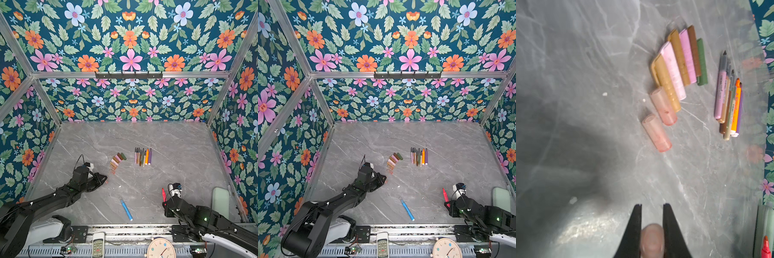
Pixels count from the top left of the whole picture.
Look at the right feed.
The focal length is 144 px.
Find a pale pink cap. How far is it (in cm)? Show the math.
Location: (652, 240)
Edges: (640, 240), (664, 240)
Size in the image = 664 − 640 = 24 px
Real size ≈ 1.1 cm
Depth = focal length × real size / size in the image = 144 × 1.1 / 24 = 6.6 cm
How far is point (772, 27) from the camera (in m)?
0.504
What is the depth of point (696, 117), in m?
0.211
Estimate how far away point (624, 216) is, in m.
0.127
